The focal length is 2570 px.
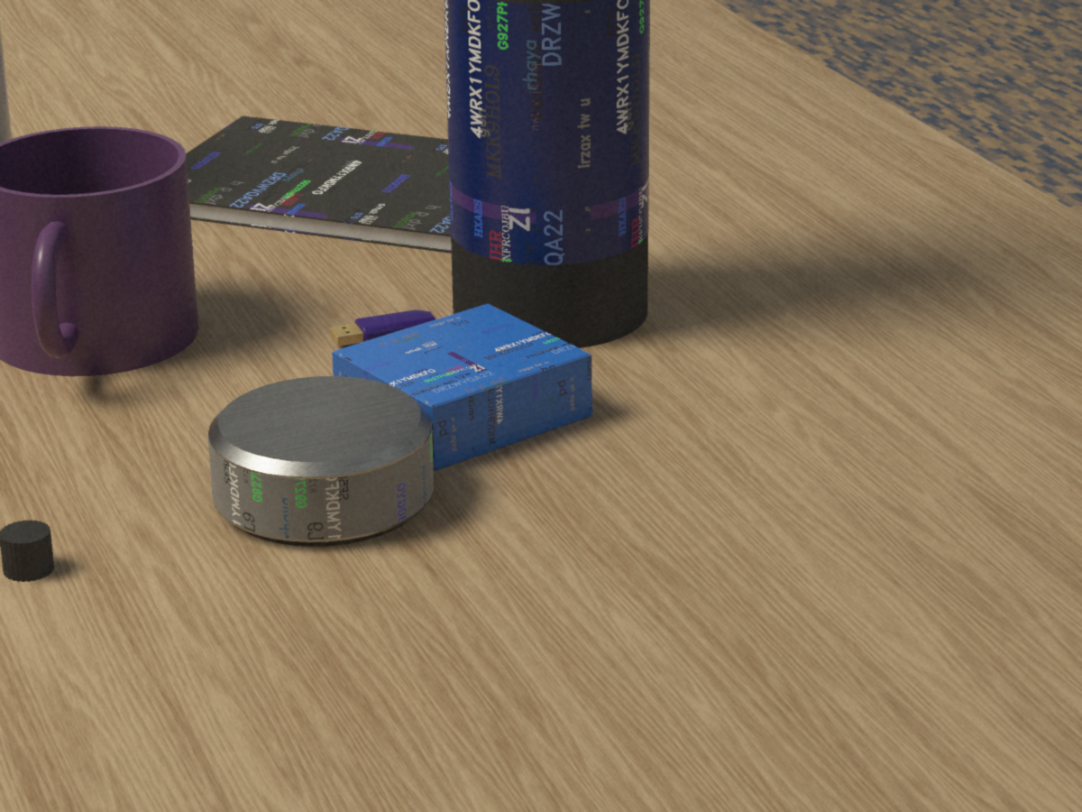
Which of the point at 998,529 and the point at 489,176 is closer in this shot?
the point at 998,529

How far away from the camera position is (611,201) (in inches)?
43.35

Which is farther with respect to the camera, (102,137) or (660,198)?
(660,198)

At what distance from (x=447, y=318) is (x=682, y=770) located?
0.316m

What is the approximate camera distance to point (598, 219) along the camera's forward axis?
110.0 cm

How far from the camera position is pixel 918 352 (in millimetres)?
1114

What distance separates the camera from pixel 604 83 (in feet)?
3.532

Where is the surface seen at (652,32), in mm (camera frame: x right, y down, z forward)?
(67, -225, 1553)

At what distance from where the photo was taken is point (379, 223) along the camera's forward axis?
1237mm

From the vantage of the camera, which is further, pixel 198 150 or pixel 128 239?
pixel 198 150

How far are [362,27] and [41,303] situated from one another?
564 mm

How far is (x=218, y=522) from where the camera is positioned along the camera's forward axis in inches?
38.41

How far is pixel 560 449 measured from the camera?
1.030 metres

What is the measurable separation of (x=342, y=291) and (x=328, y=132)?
0.201m

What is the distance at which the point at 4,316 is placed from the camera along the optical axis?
1.103 metres

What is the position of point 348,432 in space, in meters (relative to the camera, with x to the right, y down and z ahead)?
(-0.072, 0.010, 0.965)

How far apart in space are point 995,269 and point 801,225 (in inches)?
4.12

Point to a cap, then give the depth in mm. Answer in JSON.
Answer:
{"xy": [26, 550], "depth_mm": 930}

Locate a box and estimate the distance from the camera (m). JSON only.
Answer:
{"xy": [479, 379], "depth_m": 1.023}
